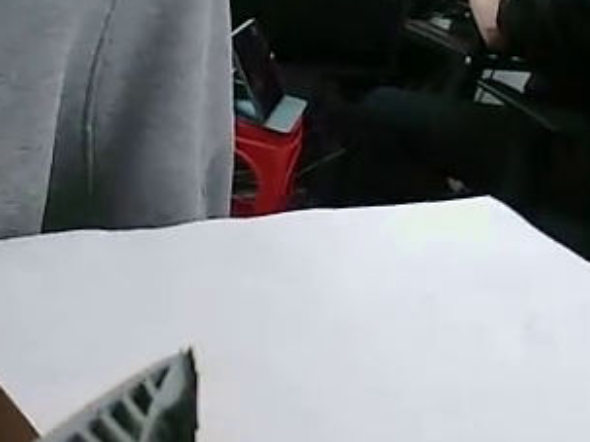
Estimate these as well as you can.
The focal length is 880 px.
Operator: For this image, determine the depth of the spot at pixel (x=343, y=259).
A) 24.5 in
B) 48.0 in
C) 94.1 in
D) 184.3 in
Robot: A
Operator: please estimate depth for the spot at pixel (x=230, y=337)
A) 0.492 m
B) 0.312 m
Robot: A
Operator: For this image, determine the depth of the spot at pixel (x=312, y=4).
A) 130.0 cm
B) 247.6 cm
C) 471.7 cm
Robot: B
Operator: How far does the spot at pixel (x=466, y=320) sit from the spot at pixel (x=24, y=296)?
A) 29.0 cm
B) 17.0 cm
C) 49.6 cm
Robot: A
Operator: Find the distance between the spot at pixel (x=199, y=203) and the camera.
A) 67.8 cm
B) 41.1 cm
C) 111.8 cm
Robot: A
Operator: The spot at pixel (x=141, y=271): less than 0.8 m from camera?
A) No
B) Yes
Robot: B
